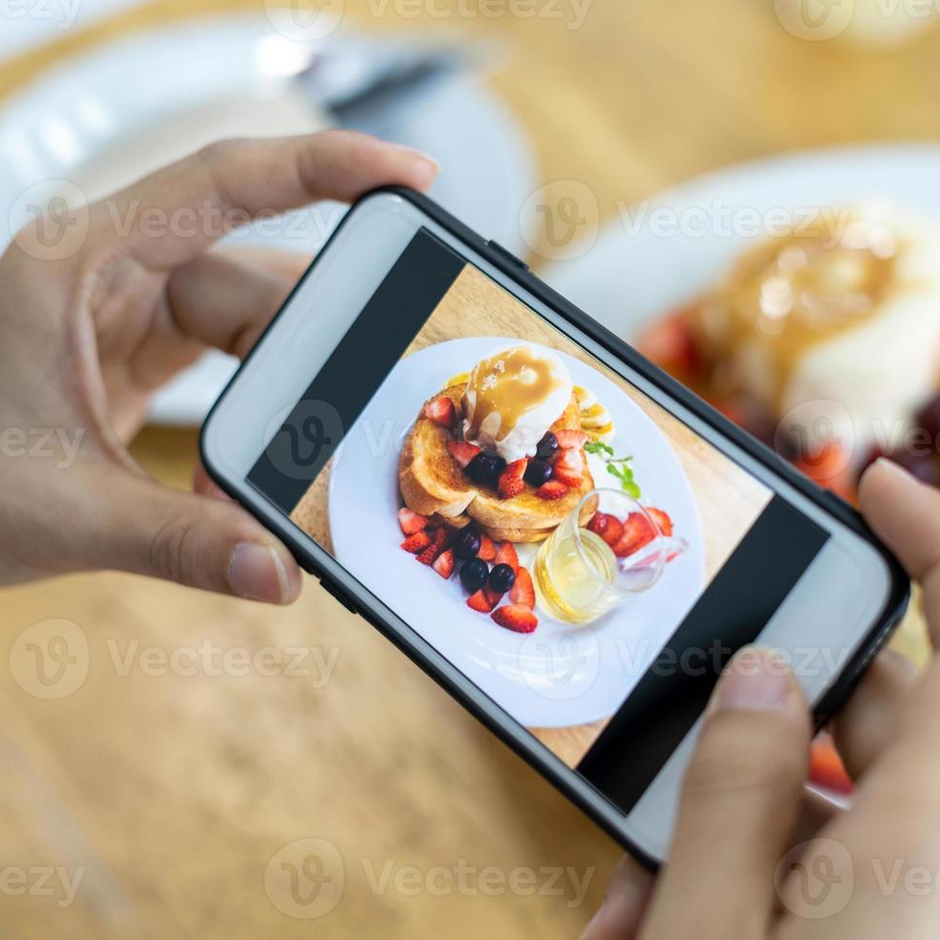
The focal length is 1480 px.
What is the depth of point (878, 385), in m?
0.446
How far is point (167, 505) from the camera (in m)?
0.303
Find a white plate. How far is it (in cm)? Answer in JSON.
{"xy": [197, 81], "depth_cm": 49.5}
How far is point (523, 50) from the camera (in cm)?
49.3
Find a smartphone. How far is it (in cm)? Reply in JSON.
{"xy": [538, 492], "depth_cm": 29.2}
